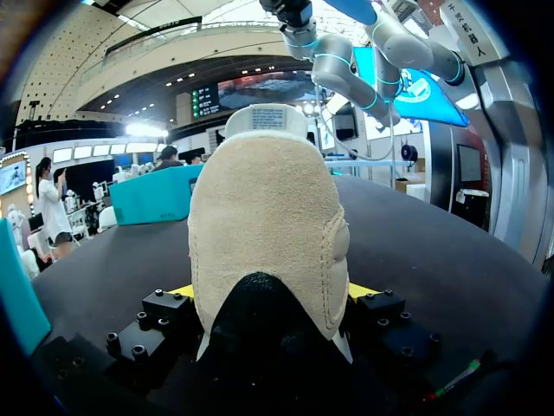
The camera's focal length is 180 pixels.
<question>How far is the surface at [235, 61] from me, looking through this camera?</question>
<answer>172.7 inches</answer>
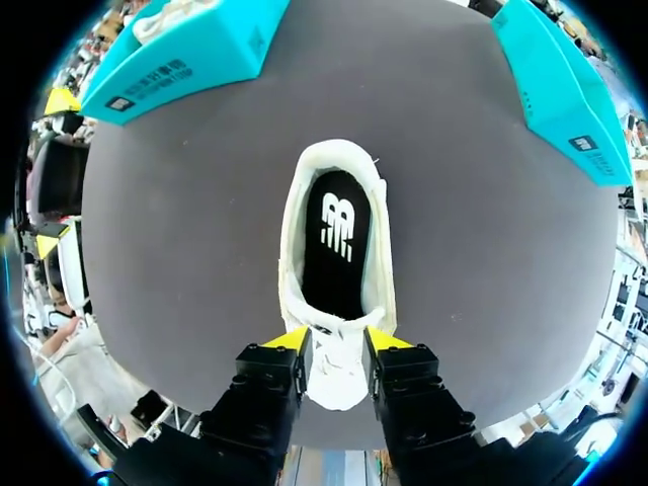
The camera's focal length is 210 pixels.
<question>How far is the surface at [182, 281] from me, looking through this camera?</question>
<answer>9.8 inches</answer>
